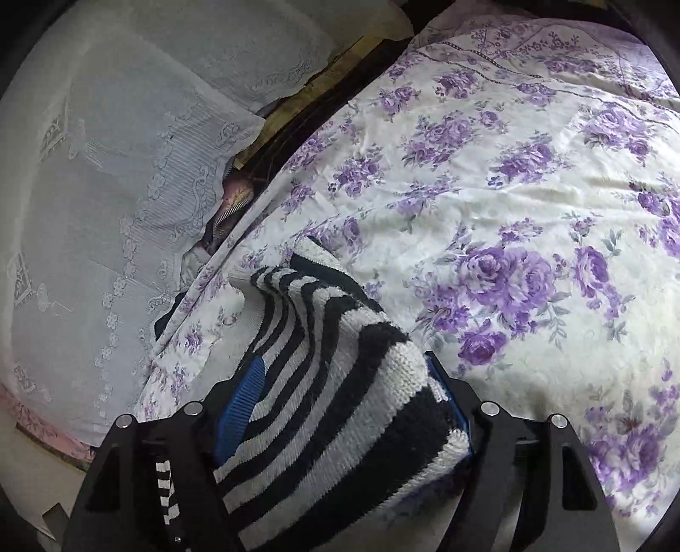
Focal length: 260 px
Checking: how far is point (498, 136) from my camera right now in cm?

Point (498, 136) sits about 14.6 centimeters away.

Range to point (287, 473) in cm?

About 9.4 centimeters.

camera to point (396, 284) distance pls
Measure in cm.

Close to 14.4 centimeters.

